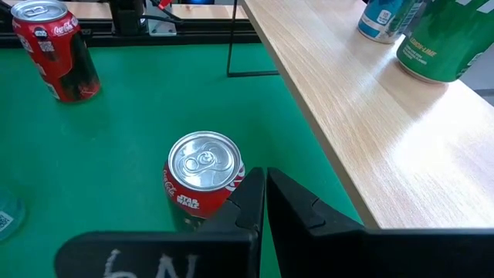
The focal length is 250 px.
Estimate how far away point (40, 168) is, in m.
0.293
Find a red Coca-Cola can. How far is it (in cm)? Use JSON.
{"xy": [202, 174], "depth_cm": 18.0}
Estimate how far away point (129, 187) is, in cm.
29.3
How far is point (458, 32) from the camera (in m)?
0.213
